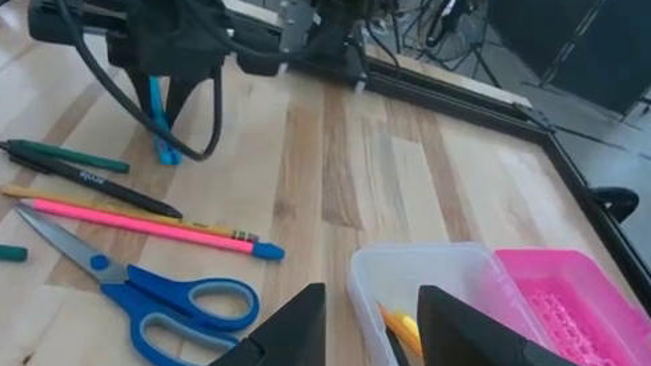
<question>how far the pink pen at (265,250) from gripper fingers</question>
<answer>23 centimeters</answer>
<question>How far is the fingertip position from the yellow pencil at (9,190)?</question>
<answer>30 centimeters</answer>
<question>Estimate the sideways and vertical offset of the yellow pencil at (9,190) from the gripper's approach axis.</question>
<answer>left 23 centimeters, down 3 centimeters</answer>
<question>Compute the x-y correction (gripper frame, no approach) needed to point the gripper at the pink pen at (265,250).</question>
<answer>left 6 centimeters, down 8 centimeters</answer>
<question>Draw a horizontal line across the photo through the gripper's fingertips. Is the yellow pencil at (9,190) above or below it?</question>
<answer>above</answer>
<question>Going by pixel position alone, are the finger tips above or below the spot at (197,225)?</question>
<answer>below</answer>
